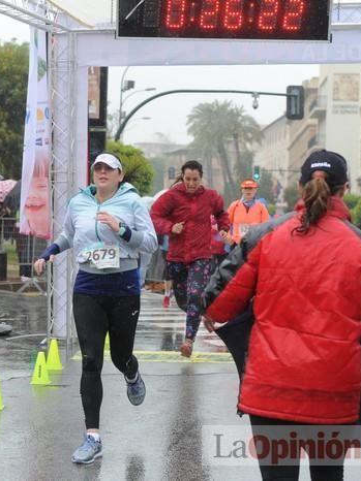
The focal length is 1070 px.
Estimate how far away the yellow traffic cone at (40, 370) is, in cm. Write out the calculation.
Edge pixels: (40, 351), (40, 385)
Physical size ≈ 31.8 cm
Apparent size = 385 − 351 = 34 px
Distance = focal length × physical size ÷ apparent size = 1070 × 31.8 ÷ 34 = 1000.8 cm
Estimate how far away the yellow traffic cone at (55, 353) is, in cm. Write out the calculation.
Edge pixels: (51, 338), (58, 371)
Physical size ≈ 34.7 cm
Apparent size = √((58 − 51)² + (371 − 338)²) = 34 px
Distance = focal length × physical size ÷ apparent size = 1070 × 34.7 ÷ 34 = 1092.0 cm
